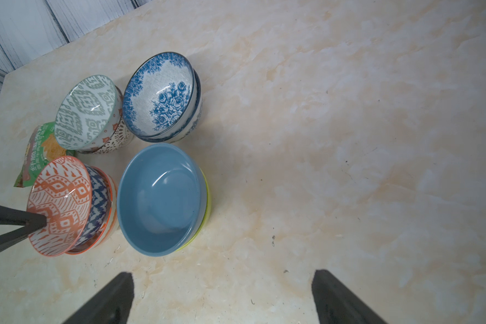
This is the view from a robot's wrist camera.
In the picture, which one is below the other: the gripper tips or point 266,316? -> Point 266,316.
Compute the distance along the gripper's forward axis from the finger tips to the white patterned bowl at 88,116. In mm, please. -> Approximately 244 millimeters.
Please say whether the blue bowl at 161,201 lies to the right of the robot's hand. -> no
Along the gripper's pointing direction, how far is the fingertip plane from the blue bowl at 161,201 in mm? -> 136 millimeters.
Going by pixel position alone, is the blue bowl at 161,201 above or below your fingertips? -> Above.
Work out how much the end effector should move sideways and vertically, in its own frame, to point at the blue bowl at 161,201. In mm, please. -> Left by 80 millimeters and down by 62 millimeters.
